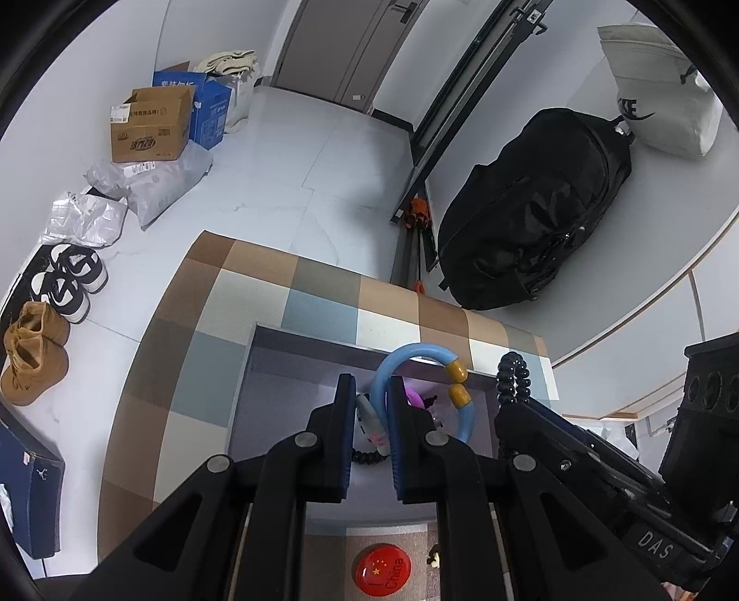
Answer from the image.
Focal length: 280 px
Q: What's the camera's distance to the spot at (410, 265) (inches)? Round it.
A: Estimated at 37 inches.
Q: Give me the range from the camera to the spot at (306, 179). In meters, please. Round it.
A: I'd say 1.04 meters.
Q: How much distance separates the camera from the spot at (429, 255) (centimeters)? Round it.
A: Roughly 99 centimeters.
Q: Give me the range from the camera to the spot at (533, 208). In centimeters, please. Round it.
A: I'd estimate 36 centimeters.
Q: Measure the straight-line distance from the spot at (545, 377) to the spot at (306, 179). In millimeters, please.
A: ~1072 millimeters
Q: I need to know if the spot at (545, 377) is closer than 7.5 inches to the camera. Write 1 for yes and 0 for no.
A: 0
